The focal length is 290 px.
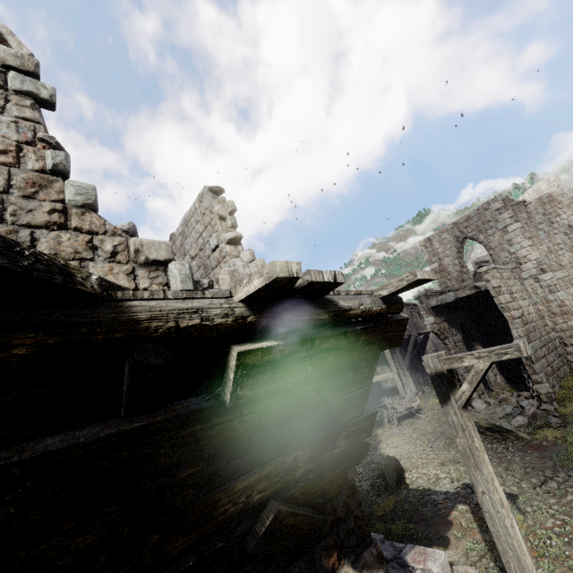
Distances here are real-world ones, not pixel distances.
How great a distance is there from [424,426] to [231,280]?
1635 cm

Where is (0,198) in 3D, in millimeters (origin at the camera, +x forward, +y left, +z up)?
(3283, 3278, 1011)

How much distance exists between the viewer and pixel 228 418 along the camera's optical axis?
2.42m

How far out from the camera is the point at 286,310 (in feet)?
8.19

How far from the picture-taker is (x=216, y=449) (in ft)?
7.94

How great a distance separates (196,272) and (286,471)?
250 inches

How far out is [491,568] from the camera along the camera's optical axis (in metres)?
6.21

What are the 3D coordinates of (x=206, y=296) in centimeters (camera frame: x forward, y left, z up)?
(208, 58, -7)

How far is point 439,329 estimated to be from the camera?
52.0 feet

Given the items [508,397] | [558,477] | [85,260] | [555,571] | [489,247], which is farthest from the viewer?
[489,247]

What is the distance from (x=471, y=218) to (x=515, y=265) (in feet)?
13.3

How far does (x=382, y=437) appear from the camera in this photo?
17.3 meters

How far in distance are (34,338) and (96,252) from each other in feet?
8.74

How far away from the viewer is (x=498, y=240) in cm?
1822

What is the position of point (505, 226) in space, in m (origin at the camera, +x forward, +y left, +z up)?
(17.89, -13.67, 3.72)

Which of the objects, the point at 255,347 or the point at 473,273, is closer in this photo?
the point at 255,347

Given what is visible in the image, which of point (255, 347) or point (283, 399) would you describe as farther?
point (283, 399)

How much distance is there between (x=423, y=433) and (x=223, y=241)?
1479 cm

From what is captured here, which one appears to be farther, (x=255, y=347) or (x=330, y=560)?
(x=330, y=560)

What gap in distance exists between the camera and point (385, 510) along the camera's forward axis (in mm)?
9672

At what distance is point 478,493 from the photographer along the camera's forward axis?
447 centimetres

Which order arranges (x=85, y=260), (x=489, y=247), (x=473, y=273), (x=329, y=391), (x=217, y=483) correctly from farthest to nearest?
(x=473, y=273) → (x=489, y=247) → (x=85, y=260) → (x=329, y=391) → (x=217, y=483)

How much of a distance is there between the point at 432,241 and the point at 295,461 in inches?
862
